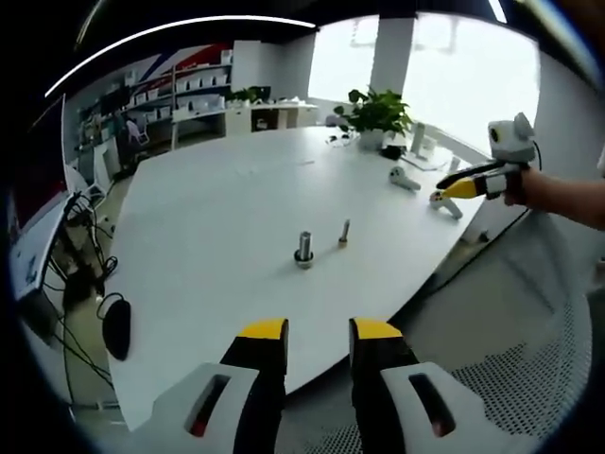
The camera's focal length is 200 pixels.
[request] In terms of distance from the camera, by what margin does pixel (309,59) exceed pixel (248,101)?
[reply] 0.47 m.
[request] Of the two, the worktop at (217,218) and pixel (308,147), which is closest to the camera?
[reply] The worktop at (217,218).
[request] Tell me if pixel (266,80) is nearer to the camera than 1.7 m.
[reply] No.
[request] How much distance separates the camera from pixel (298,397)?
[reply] 0.19 m.
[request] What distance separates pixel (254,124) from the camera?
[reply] 3.50 m.
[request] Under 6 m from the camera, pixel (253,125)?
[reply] Yes.
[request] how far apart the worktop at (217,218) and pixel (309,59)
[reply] 4.77 m.
